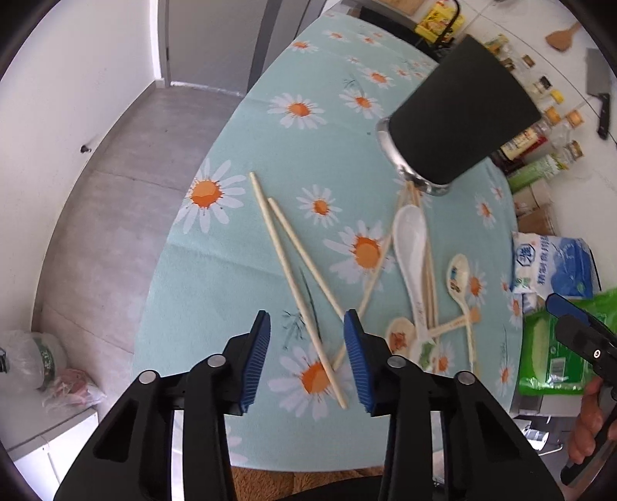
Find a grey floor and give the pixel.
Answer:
(116, 200)

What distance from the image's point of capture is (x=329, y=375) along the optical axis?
0.155m

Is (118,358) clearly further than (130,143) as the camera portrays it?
No

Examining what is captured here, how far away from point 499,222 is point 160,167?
138.0 cm

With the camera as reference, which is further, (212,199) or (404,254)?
(404,254)

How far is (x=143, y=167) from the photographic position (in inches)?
38.74

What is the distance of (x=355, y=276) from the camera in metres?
0.184

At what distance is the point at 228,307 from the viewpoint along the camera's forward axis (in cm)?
14.9

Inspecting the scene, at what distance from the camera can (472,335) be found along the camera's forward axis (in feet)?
0.636

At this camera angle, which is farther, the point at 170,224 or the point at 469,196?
the point at 170,224

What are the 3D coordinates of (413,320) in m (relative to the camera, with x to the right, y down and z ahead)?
(0.091, 0.055, 0.191)

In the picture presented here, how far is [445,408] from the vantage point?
6.1 centimetres

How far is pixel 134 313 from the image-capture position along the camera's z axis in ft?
2.702

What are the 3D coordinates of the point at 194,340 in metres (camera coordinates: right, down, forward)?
(-0.075, 0.054, 0.136)

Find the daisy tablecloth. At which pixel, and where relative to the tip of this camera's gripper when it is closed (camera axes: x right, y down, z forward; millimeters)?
(270, 154), offset (-33, -123, 58)

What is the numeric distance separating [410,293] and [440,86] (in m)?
0.191

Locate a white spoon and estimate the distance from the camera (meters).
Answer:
(413,247), 0.192 meters

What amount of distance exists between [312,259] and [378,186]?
0.103 meters

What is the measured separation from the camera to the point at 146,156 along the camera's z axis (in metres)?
1.001

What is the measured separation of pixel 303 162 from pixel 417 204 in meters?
0.125

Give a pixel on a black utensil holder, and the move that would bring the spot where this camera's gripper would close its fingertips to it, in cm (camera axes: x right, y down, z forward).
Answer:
[455, 127], offset (13.1, -15.2, 3.1)
